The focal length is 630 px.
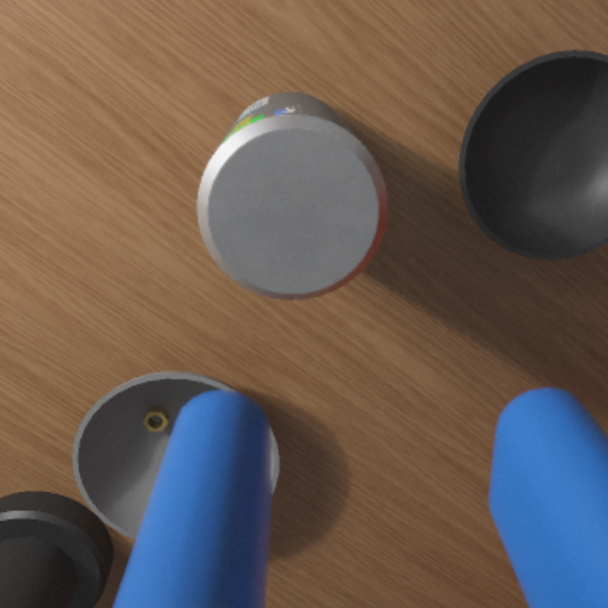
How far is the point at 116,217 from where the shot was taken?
335 millimetres

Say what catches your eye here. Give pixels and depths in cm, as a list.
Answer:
- bowl (562,154): 32.5 cm
- nut (152,424): 37.5 cm
- can (292,200): 21.1 cm

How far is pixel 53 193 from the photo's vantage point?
1.080ft

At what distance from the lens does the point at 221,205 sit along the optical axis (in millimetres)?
211

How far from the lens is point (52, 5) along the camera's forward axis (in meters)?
0.294

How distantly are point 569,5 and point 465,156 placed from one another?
0.095 m

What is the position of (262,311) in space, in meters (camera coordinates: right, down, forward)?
(-0.024, 0.004, 0.359)

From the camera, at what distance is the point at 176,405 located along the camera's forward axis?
37.5 cm

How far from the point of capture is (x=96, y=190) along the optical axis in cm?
32.9

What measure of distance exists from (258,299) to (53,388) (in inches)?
5.13

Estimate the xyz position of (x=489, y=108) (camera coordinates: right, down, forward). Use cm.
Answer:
(9.1, -9.6, 30.3)

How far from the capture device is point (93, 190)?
32.9 cm

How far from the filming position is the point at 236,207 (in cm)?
21.1
